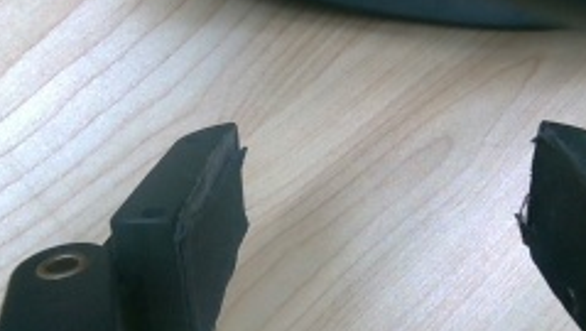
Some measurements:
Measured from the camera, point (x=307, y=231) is 18 cm away.
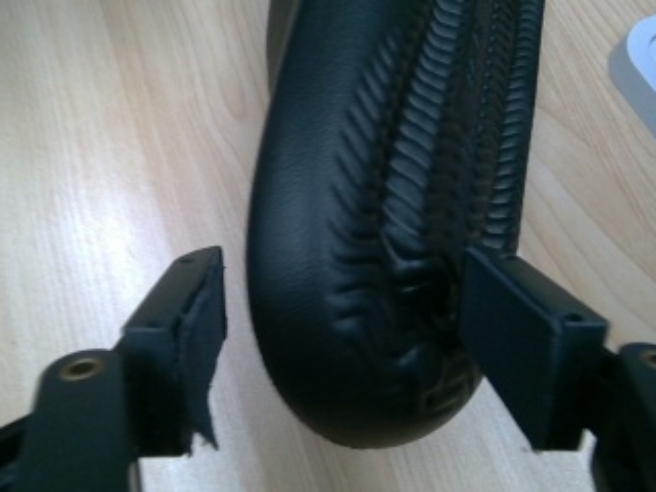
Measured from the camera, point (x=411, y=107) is 9 cm away.
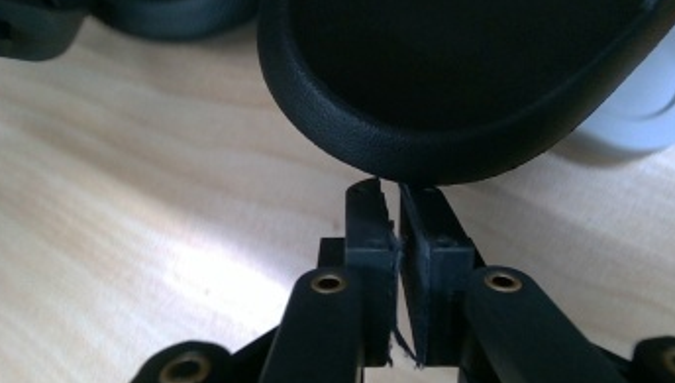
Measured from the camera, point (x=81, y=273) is 16 cm away.
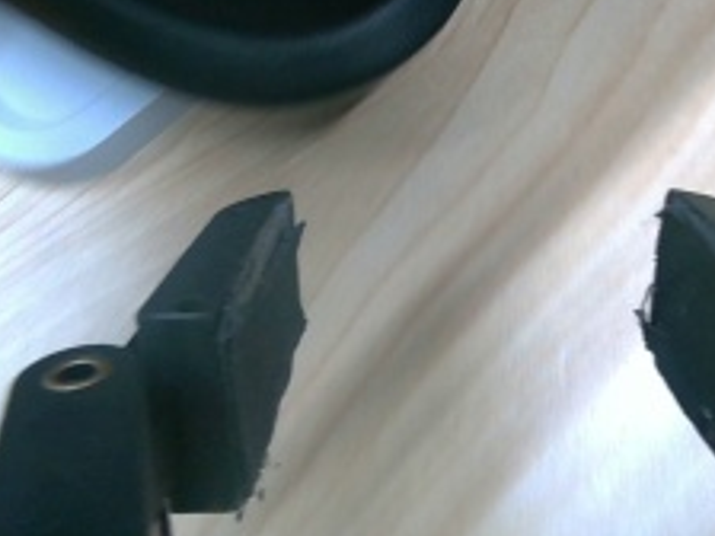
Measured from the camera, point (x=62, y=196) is 16 cm away.
